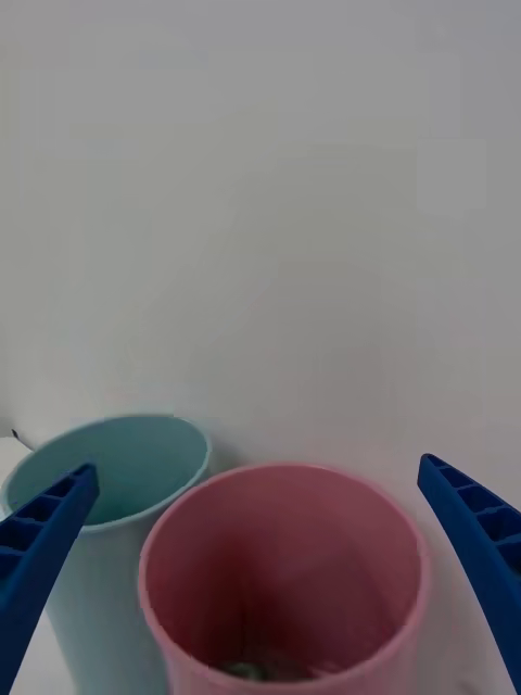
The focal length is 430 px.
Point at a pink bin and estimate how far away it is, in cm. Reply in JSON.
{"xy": [315, 580], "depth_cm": 33.8}
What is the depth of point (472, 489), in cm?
11.9
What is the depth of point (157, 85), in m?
0.33
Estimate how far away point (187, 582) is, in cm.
30.3
